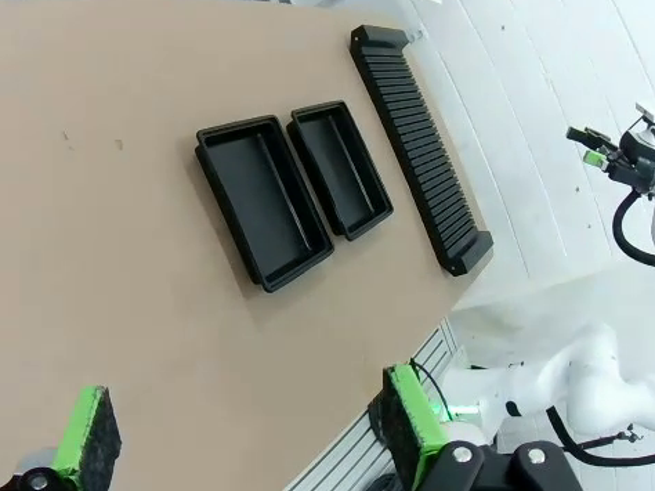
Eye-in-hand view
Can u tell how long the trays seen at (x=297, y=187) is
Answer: about 19.1 cm
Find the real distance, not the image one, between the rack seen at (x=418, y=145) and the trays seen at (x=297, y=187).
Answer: about 37.3 cm
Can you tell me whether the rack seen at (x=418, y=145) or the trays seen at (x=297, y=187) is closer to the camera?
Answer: the trays
